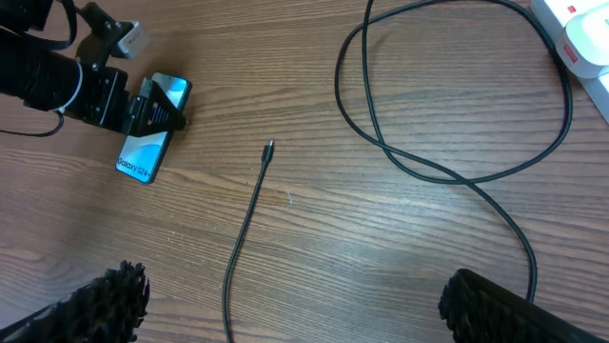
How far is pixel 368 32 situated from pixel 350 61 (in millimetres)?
41

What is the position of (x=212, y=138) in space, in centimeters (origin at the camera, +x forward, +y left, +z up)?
(41.5, 12.0, 4.2)

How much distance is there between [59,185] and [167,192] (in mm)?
229

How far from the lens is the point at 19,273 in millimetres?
498

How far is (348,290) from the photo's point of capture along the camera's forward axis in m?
0.322

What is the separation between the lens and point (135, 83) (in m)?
0.485

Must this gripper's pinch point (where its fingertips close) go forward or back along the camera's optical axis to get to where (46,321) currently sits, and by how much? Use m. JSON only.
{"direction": "back", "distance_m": 0.034}

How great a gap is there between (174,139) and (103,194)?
147mm

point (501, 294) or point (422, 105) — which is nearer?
point (501, 294)

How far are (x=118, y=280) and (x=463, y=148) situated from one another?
1.039ft

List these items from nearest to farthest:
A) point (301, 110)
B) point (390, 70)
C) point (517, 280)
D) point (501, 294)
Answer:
1. point (501, 294)
2. point (517, 280)
3. point (390, 70)
4. point (301, 110)

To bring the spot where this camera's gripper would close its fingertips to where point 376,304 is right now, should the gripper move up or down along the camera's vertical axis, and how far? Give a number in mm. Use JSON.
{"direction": "down", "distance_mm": 101}

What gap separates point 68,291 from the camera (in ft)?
1.488

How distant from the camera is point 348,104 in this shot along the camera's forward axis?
0.360 m

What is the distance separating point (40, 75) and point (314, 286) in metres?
0.342

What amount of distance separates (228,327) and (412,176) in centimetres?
26.9

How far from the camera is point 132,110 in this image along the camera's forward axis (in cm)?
34.2

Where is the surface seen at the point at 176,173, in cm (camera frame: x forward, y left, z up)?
(42.5, 17.2, -0.5)

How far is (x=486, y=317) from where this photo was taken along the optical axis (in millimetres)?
79

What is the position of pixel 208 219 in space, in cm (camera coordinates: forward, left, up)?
(39.4, 11.9, -6.3)

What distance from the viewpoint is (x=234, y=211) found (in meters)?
0.383

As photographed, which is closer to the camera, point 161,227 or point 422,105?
point 422,105

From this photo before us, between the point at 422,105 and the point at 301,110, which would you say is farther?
the point at 301,110

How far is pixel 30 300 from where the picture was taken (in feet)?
1.566

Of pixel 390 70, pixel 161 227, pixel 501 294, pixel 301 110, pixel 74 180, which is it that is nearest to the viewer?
pixel 501 294

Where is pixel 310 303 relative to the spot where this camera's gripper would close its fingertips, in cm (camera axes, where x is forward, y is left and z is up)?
(23.7, -1.0, -10.9)

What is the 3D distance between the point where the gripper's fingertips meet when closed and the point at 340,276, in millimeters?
249
